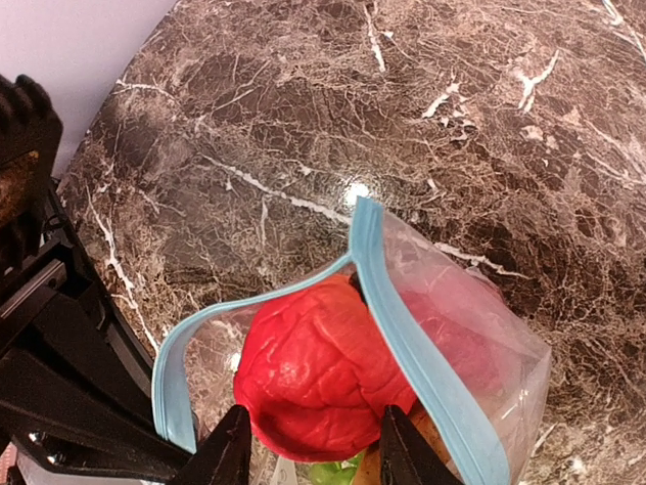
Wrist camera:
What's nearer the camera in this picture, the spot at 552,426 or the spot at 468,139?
the spot at 552,426
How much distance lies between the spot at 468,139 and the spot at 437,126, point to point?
2.4 cm
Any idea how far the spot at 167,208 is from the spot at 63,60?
30.4 cm
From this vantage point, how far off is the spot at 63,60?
34.6 cm
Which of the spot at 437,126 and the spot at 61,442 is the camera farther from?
the spot at 437,126
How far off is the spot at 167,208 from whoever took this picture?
31.0 cm
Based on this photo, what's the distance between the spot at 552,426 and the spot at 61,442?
25.5 cm
